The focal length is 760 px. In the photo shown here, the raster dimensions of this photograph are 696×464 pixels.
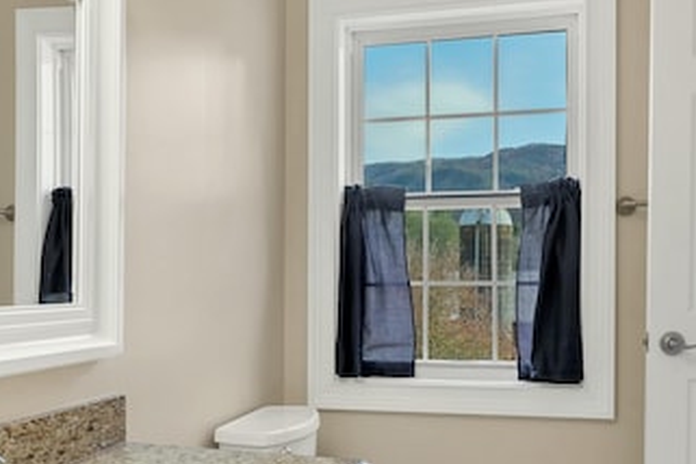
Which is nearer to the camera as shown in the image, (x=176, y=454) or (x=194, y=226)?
(x=176, y=454)

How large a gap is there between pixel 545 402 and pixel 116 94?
169 cm

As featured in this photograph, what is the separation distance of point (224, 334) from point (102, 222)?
0.72 metres

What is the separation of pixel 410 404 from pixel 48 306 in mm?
1501

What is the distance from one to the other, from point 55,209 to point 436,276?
1.58 metres

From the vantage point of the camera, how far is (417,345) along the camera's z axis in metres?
2.80

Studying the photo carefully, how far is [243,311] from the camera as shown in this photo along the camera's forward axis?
7.96 ft

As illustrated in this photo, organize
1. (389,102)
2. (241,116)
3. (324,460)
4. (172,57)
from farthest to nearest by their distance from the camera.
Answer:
(389,102) → (241,116) → (172,57) → (324,460)

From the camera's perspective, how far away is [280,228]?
2786 millimetres

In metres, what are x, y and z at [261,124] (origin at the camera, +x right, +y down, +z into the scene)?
(-0.29, -0.36, 2.62)

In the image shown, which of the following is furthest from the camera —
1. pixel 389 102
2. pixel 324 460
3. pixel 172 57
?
pixel 389 102

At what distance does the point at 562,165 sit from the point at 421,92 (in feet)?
1.91

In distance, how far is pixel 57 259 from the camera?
1.51 metres

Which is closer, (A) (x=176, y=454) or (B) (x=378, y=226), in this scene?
(A) (x=176, y=454)

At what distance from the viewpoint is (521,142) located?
276 centimetres

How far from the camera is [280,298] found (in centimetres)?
278

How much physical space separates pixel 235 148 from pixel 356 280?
660mm

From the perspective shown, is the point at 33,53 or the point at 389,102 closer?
the point at 33,53

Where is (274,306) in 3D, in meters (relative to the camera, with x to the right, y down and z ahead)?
(-0.26, 0.27, 2.70)

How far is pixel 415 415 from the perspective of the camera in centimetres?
265

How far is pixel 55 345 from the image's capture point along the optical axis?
4.80 ft

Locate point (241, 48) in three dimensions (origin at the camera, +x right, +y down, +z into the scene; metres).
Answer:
(-0.34, -0.58, 2.46)

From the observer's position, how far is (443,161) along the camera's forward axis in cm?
281
